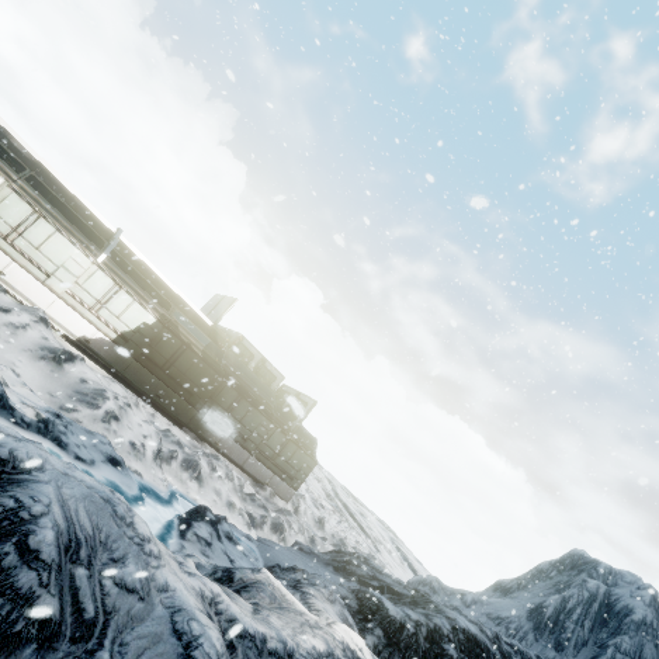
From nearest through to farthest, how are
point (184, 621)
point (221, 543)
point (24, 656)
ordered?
point (24, 656) < point (184, 621) < point (221, 543)

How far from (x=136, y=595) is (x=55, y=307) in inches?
606

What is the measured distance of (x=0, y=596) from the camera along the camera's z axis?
7.54 ft

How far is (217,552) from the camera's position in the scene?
10249 mm

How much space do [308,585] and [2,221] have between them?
14.6 meters

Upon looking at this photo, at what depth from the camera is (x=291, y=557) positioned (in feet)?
51.5

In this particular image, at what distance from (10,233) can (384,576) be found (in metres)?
19.0

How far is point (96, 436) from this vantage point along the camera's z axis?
10653mm

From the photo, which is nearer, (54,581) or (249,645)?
(54,581)

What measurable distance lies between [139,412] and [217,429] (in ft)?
15.7

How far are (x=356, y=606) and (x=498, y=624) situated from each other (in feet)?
71.6

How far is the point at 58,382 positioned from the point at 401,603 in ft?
37.6

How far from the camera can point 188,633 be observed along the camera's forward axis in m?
3.00

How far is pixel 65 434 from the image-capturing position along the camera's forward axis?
354 inches

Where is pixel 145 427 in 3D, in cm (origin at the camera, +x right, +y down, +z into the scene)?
(-564, 301, 1331)

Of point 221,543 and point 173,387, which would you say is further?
point 173,387

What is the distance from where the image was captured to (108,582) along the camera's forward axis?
291 centimetres

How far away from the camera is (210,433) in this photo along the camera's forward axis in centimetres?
1966

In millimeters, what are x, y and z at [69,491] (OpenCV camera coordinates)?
(-1999, 1241, 3306)

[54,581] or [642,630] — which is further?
[642,630]

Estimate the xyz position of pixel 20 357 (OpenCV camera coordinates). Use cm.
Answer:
(-806, 74, 1109)

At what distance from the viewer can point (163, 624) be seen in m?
2.97

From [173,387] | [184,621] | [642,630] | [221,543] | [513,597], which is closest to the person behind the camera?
[184,621]
